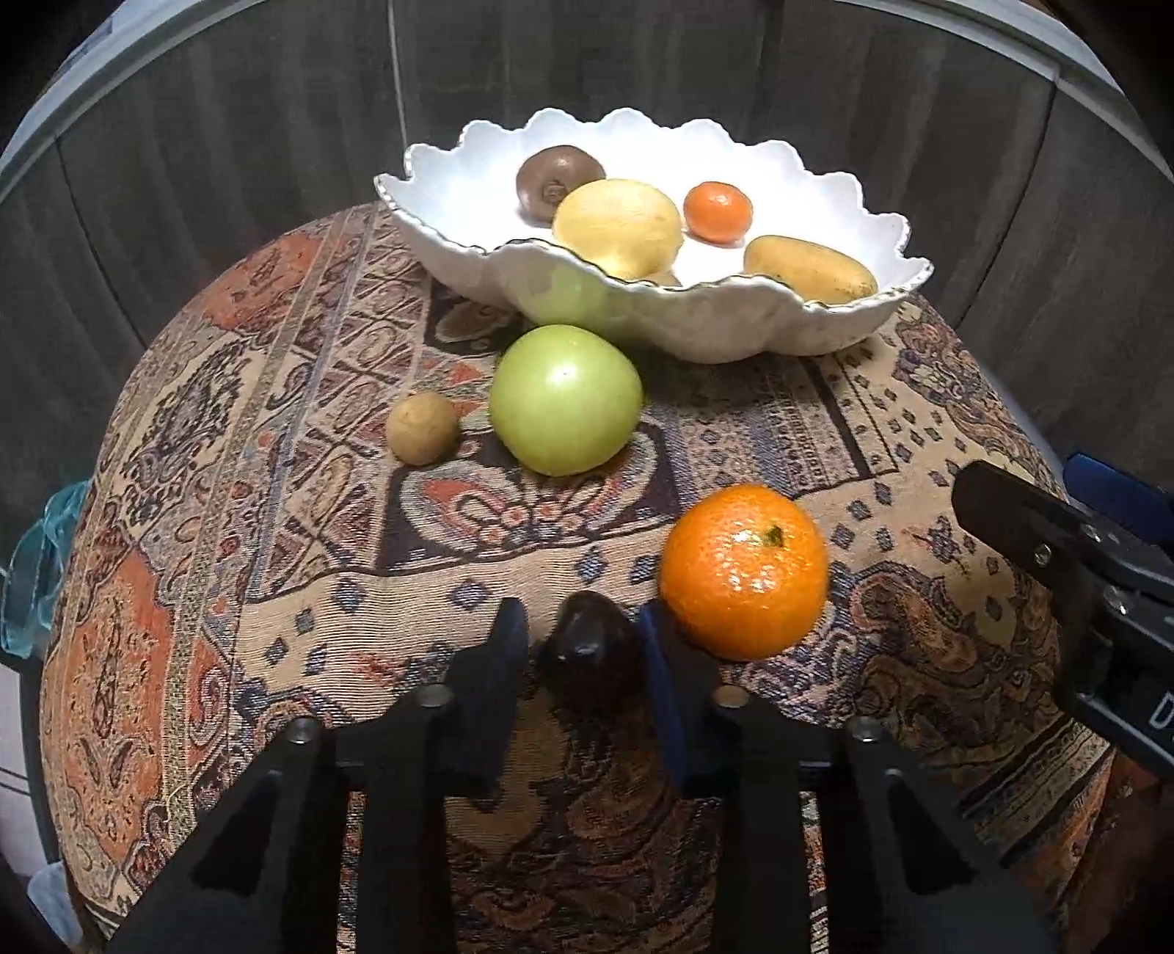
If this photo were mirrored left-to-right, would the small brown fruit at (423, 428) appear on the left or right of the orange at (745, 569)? Right.
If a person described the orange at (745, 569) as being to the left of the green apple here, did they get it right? No.
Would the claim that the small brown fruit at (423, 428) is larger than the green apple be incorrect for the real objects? Yes.
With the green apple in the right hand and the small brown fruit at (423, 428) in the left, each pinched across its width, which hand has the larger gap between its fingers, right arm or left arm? Right arm.
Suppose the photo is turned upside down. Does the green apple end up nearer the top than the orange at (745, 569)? No.
